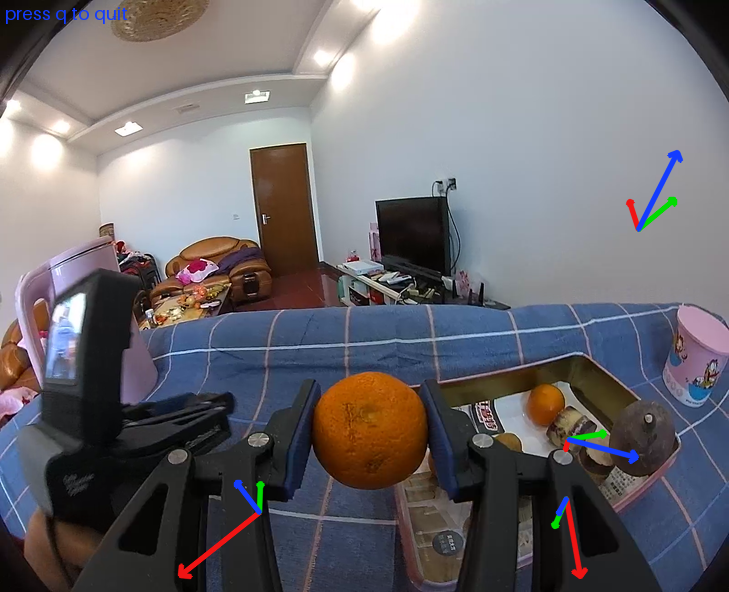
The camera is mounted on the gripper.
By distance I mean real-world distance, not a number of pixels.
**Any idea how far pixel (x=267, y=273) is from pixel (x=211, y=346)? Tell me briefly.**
The Euclidean distance from pixel (x=267, y=273) to pixel (x=211, y=346) measures 2999 mm.

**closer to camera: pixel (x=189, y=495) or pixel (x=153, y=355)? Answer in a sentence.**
Of pixel (x=189, y=495) and pixel (x=153, y=355), the shallower in depth is pixel (x=189, y=495).

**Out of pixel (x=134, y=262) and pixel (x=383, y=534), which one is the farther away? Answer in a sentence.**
Of pixel (x=134, y=262) and pixel (x=383, y=534), the one sitting further away is pixel (x=134, y=262).

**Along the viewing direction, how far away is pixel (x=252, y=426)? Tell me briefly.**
In camera coordinates, pixel (x=252, y=426) has a depth of 236 mm.

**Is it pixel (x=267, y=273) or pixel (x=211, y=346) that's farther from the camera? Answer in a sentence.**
Given pixel (x=267, y=273) and pixel (x=211, y=346), the farther one from the lens is pixel (x=267, y=273).

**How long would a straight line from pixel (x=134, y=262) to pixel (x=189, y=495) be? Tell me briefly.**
The distance of pixel (x=134, y=262) from pixel (x=189, y=495) is about 4150 mm.

